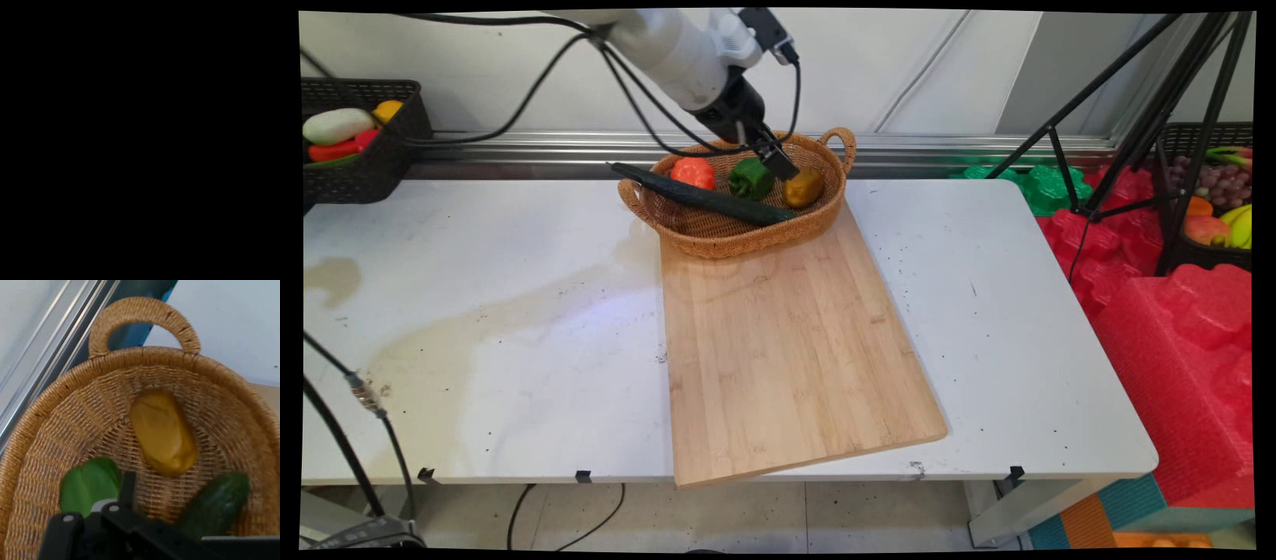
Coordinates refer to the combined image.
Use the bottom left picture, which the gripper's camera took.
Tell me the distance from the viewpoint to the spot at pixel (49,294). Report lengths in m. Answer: 0.544 m
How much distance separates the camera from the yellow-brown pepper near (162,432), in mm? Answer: 324 mm
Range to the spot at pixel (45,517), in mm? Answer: 374 mm
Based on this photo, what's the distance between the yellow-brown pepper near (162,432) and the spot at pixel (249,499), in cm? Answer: 9.9 cm
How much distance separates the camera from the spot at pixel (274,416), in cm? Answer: 29.2 cm
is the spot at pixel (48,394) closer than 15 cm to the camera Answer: no
